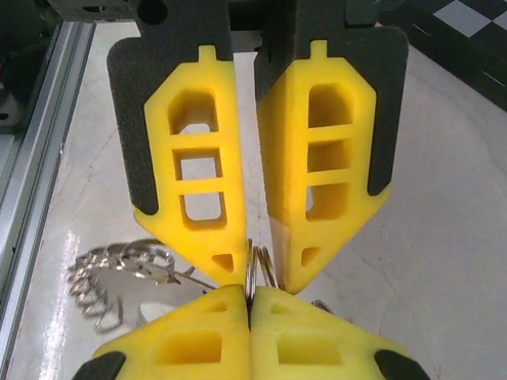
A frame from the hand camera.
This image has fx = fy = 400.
To center on the black-and-grey checkerboard @ (492, 15), the arm must translate right.
To aim directly at the black-and-grey checkerboard @ (492, 15), the end effector must shift, in its own camera frame, up.
The remaining forward travel before the fingers are even with the black-and-grey checkerboard @ (492, 15) is 13.1 inches.
